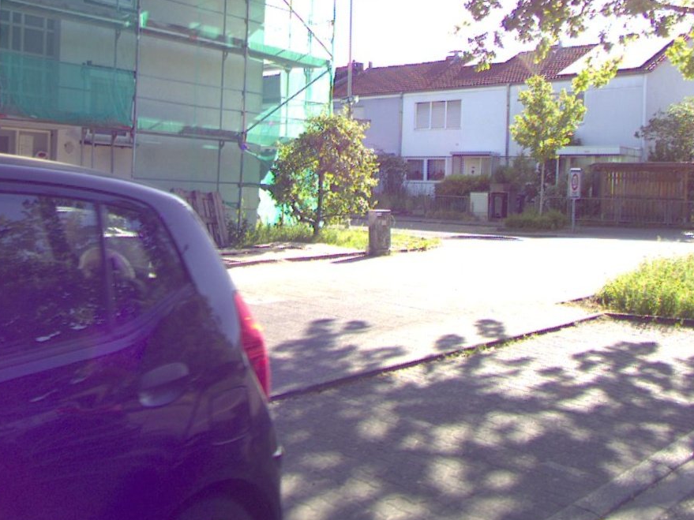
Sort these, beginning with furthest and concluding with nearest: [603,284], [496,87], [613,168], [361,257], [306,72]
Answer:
[496,87]
[613,168]
[306,72]
[361,257]
[603,284]

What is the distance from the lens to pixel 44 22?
14101mm

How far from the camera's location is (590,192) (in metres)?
31.3

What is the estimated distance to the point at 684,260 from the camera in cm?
1119

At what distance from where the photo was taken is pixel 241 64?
18.4 m

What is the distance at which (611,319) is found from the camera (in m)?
9.21

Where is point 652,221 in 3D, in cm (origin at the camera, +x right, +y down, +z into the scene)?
(1030, -141, 2994)

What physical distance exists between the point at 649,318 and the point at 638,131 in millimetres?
28400

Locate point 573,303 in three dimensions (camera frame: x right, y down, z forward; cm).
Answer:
(253, 45, 986)

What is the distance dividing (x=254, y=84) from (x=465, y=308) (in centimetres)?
1124

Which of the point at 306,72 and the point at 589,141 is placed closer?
the point at 306,72

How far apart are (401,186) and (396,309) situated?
3083 cm

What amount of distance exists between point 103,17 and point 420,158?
1189 inches

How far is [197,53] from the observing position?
56.3 feet

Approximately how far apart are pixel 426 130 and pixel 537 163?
8011 millimetres

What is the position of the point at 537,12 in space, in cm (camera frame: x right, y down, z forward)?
(286, -369, 1262)

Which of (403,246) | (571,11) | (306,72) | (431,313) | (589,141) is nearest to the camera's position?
(431,313)

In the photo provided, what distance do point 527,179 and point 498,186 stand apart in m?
2.14

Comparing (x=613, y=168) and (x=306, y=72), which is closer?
(x=306, y=72)

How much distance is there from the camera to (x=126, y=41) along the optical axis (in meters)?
15.5

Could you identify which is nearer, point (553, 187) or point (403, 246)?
point (403, 246)

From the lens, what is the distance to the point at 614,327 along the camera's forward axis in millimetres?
8756

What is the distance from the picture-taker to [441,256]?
14409 mm
